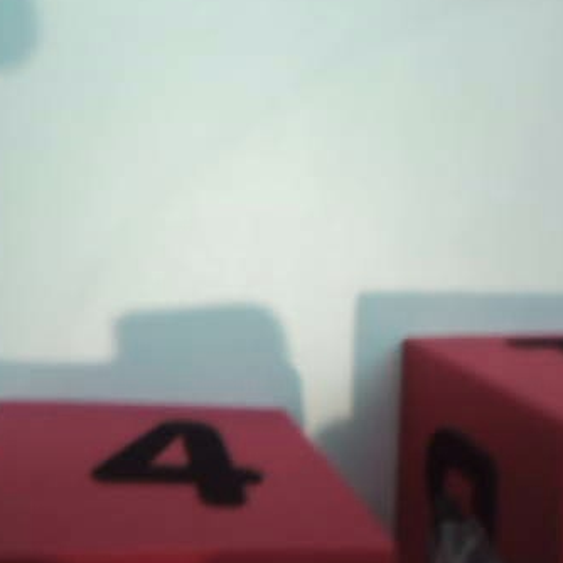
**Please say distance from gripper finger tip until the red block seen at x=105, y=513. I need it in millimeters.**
11mm away.

